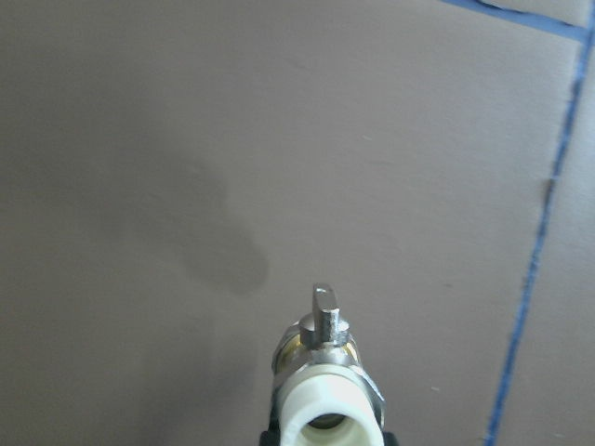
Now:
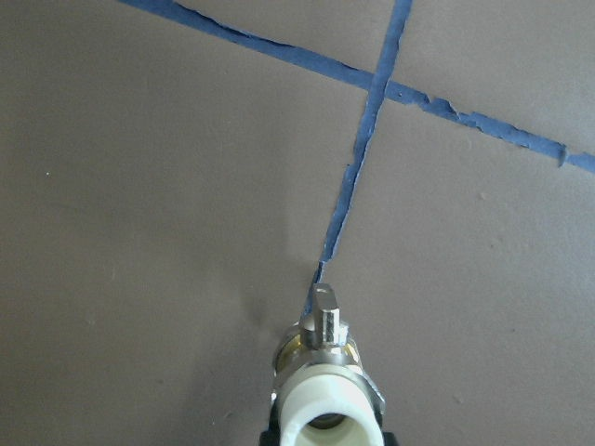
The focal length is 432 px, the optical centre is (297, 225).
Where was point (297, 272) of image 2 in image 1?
[536, 189]
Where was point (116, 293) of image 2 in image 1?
[415, 223]
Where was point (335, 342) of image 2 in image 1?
moved
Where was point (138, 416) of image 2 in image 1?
[435, 315]
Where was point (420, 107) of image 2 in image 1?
out of view
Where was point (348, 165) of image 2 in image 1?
[566, 100]
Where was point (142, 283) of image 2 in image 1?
[432, 213]
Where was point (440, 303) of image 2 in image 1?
out of view
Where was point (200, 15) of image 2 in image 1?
out of view
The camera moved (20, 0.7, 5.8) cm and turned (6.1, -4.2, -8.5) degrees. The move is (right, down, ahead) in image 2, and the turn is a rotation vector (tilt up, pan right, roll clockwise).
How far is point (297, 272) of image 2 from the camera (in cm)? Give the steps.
Match in image 1: (536, 189)
Lens distortion: small
Corrected for the turn = (536, 189) rotated by (-6.1, 4.2, 8.5) degrees = (579, 274)
Shift in x = 579 - 297 = 282 px
Pixels from centre = 579 - 297 = 282 px
Depth = (focal length * move right - pixels from centre * move ahead) / shift = (432 * 20 - 282 * 5.8) / 282 = (8640 - 1635.6) / 282 = 7004.4 / 282 = 24.8 cm
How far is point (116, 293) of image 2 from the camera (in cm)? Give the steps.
Match in image 1: (415, 223)
Lens distortion: small
Corrected for the turn = (415, 223) rotated by (-6.1, 4.2, 8.5) degrees = (446, 290)
Shift in x = 446 - 116 = 330 px
Pixels from centre = 446 - 297 = 149 px
Depth = (focal length * move right - pixels from centre * move ahead) / shift = (432 * 20 - 149 * 5.8) / 330 = (8640 - 864.2) / 330 = 7775.8 / 330 = 23.6 cm
